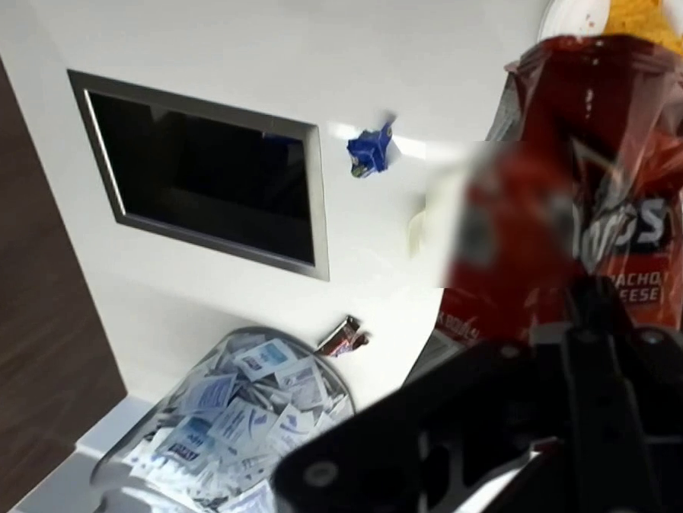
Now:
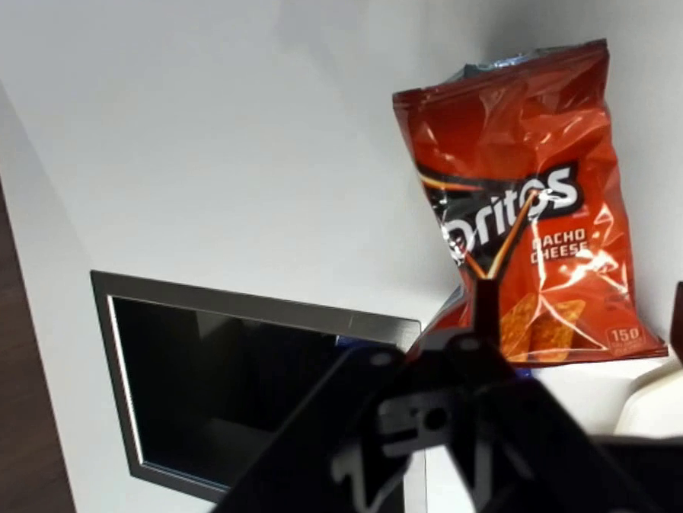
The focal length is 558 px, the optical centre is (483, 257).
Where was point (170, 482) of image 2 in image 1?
[151, 228]
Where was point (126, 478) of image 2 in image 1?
[114, 225]
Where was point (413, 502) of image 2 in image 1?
[319, 240]
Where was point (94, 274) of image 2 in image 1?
[70, 72]
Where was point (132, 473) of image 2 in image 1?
[118, 221]
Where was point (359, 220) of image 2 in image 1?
[273, 53]
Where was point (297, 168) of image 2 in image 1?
[226, 10]
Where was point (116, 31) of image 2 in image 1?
out of view
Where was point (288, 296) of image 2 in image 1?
[226, 101]
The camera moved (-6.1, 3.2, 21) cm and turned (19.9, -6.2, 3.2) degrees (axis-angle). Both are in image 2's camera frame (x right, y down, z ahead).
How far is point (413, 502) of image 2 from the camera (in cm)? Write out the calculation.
Same point in image 1: (319, 240)
Lens distortion: small
With the camera's turn undone = (319, 240) rotated by (-19.9, 6.2, -3.2) degrees = (381, 446)
Parallax in y = 446 - 502 = -56 px
Pixels from centre = 446 - 257 = 189 px
Depth = (focal length × move down - pixels from centre × move ahead) / parallax = (558 × 3.2 - 189 × 21) / (-56) = (1785.6 - 3969) / (-56) = -2183.4 / (-56) = 39.0 cm
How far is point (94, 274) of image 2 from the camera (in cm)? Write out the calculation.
Same point in image 1: (70, 72)
Lens distortion: small
With the camera's turn undone = (70, 72) rotated by (-19.9, 6.2, -3.2) degrees = (168, 297)
Parallax in x = 168 - 94 = 74 px
Pixels from centre = 168 - 483 = -315 px
Depth = (focal length × move right - pixels from centre × move ahead) / parallax = (558 × (-6.1) - (-315) × 21) / 74 = (-3403.8 - (-6615)) / 74 = 3211.2 / 74 = 43.4 cm
